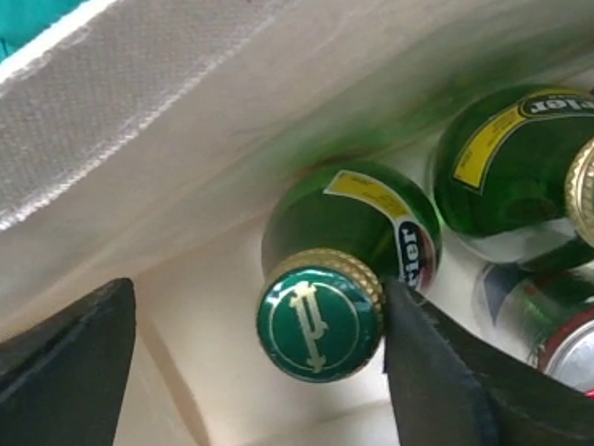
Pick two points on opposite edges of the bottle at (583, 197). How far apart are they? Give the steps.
Actual size: about 5.2 cm
Endpoints: (583, 92), (583, 262)
Size in the image = 262 - 92 = 170 px
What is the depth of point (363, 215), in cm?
18.1
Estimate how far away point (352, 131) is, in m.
0.222
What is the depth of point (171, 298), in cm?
33.1
